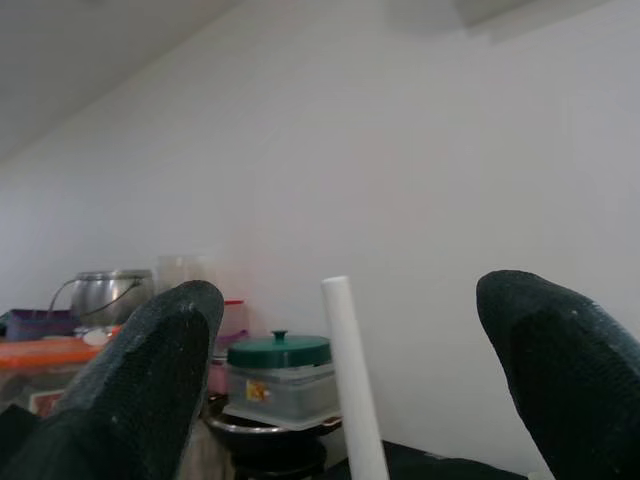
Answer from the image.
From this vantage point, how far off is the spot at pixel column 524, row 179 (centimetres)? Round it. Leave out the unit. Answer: 94
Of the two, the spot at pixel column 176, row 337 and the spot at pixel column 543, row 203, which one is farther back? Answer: spot at pixel column 543, row 203
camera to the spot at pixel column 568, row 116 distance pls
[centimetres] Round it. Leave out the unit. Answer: 90
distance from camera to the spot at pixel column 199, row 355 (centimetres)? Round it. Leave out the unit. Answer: 8
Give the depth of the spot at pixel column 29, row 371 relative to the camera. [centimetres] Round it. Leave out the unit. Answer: 89
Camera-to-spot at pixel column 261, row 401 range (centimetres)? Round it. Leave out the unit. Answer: 103
